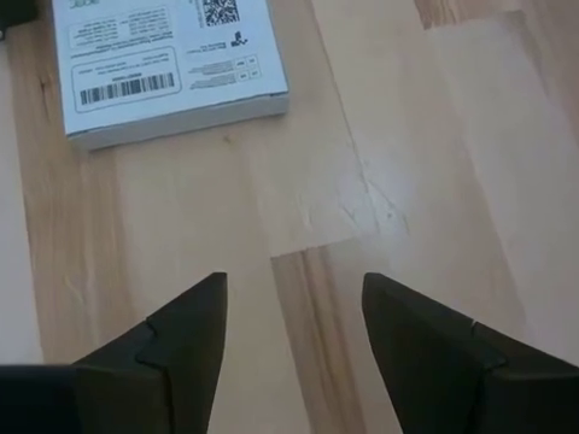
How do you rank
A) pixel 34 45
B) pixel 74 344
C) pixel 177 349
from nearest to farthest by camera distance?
pixel 177 349 < pixel 74 344 < pixel 34 45

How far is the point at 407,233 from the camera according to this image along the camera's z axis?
15.5 cm

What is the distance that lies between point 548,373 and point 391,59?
14.2 cm

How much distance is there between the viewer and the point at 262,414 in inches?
5.46

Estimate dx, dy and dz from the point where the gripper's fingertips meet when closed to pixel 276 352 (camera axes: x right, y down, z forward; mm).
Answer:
(-7, 30, 34)

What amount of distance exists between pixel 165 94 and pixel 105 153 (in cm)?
3.7

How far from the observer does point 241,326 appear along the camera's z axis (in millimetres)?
144

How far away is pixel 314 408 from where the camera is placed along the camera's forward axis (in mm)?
140

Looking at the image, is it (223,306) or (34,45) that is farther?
(34,45)

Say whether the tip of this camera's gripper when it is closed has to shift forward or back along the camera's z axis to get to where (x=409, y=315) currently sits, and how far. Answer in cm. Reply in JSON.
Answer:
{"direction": "back", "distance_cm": 2.8}

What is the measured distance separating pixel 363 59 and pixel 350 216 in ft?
0.224

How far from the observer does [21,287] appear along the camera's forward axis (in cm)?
14.2

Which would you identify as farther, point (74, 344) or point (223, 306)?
point (74, 344)

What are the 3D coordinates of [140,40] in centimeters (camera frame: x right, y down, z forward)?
(-5.8, -6.8, 14.7)

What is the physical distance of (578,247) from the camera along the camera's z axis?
158 millimetres

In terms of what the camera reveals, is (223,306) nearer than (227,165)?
Yes

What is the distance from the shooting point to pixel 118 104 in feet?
0.468

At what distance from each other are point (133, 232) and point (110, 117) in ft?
0.145

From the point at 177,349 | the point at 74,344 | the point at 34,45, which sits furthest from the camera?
the point at 34,45

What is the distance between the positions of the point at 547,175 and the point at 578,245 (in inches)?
1.15

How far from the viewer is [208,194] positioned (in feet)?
0.503

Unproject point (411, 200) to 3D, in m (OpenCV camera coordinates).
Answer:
(0.048, -0.006, 0.158)

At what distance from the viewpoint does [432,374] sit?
0.243 ft

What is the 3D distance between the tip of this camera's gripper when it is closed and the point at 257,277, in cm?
4.2

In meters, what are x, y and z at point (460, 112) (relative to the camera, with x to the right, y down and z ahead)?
(0.070, -0.043, 0.166)

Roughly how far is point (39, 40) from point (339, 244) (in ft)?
0.512

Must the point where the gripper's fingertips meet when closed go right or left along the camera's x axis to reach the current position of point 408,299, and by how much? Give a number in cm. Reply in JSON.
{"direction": "right", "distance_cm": 2.4}
